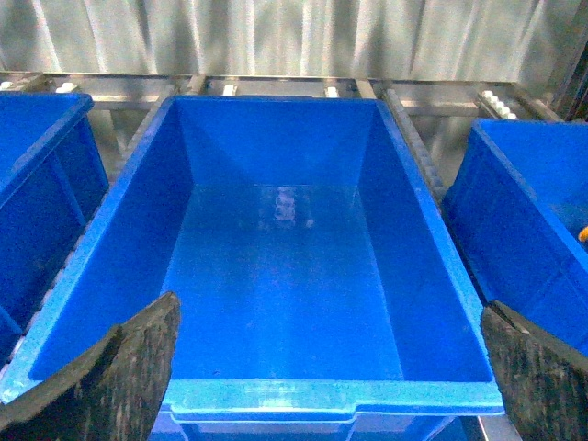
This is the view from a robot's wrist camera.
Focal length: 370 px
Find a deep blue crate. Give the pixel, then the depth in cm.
(432, 248), 37.0cm

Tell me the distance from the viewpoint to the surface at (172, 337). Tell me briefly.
That's 9.6cm.

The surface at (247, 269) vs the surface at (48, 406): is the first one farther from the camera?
yes

